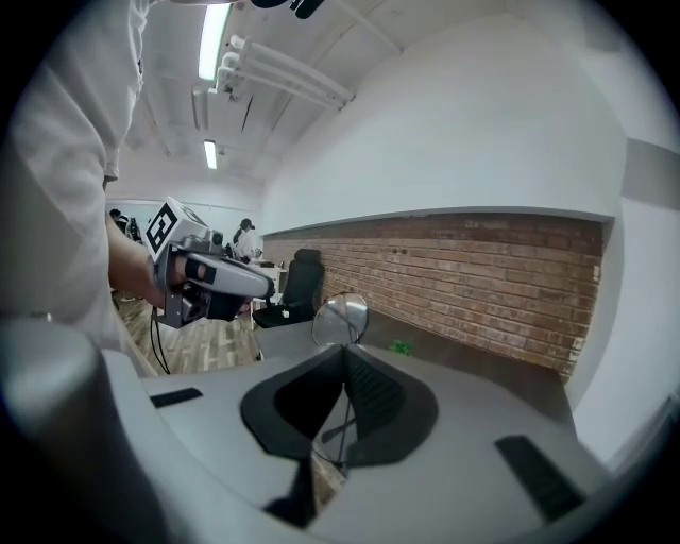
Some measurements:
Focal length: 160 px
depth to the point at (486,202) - 530 millimetres
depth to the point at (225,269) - 161 millimetres
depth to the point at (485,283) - 631 millimetres
